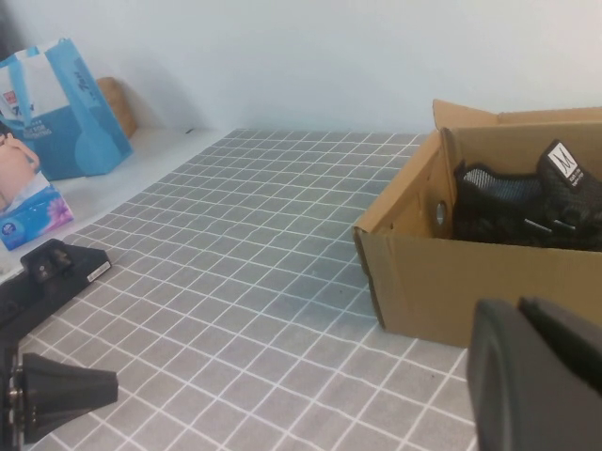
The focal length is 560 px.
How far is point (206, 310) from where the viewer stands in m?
0.691

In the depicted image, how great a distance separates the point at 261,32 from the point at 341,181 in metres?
0.362

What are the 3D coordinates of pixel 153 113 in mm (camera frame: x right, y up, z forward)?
(-357, 307, 1459)

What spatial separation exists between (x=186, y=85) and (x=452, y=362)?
989mm

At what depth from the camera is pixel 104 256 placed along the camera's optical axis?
0.864 m

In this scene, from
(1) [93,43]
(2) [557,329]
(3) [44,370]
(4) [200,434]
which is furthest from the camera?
(1) [93,43]

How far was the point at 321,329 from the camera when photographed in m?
0.600

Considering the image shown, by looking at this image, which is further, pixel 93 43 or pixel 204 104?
pixel 93 43

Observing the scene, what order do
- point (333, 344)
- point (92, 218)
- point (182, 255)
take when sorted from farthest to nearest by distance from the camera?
point (92, 218) → point (182, 255) → point (333, 344)

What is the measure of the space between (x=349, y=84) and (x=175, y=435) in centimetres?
67.6

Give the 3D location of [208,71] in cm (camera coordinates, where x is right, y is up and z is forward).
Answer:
(-18.3, 34.7, 122.6)

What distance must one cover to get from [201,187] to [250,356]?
50.2 cm

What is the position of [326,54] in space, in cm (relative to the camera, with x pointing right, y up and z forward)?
(5.9, 30.8, 98.4)

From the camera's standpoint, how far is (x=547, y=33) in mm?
726

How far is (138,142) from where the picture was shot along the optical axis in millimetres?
1415

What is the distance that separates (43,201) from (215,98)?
42.2 centimetres

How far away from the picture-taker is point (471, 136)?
63.1 centimetres

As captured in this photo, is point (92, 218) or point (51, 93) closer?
point (92, 218)

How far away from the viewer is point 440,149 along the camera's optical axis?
0.642m

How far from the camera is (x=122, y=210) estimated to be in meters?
1.041

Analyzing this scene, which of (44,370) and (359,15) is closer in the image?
(44,370)

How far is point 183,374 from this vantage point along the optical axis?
0.602 m

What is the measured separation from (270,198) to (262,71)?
33.2 centimetres
